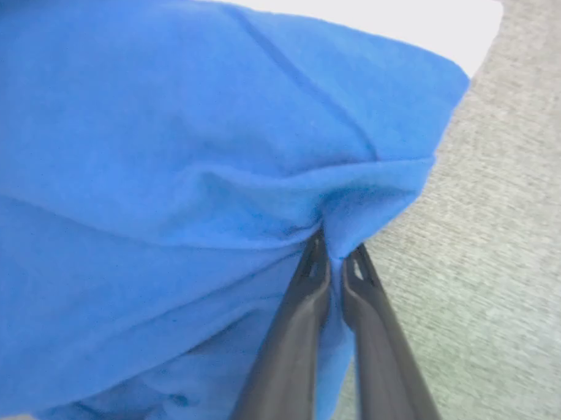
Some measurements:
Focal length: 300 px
(1) Between the spot at pixel <165, 280> and the spot at pixel <419, 260>, what's the distance in cm?
Solution: The Euclidean distance from the spot at pixel <165, 280> to the spot at pixel <419, 260> measures 8.8 cm.
(2) What's the depth of the spot at pixel <455, 118> in this frame in cm?
Solution: As far as I can tell, the spot at pixel <455, 118> is 10.0 cm from the camera.
(3) How much distance separates the camera from the spot at pixel <278, 262> in cm?
Solution: From the lens, the spot at pixel <278, 262> is about 10.5 cm away.
(4) Estimate the distance from the camera to the spot at pixel <419, 260>. (Unit: cm)
Solution: The spot at pixel <419, 260> is at a depth of 9.9 cm.
(5) Q: distance between the spot at pixel <455, 118> and the spot at pixel <232, 314> in cm?
Solution: In the real scene, the spot at pixel <455, 118> and the spot at pixel <232, 314> are separated by 10.4 cm, point to point.
